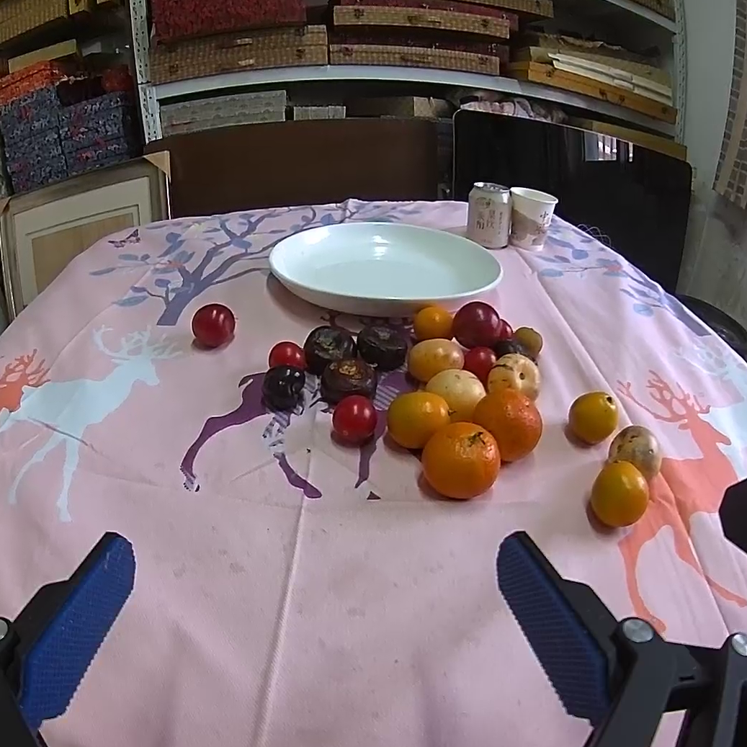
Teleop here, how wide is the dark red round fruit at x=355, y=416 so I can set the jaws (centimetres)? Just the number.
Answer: 2.8
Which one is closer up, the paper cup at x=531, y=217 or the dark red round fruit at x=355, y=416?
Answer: dark red round fruit
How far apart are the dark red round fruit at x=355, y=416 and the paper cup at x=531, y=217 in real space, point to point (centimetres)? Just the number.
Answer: 47.7
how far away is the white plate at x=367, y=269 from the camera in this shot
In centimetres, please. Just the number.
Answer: 50.0
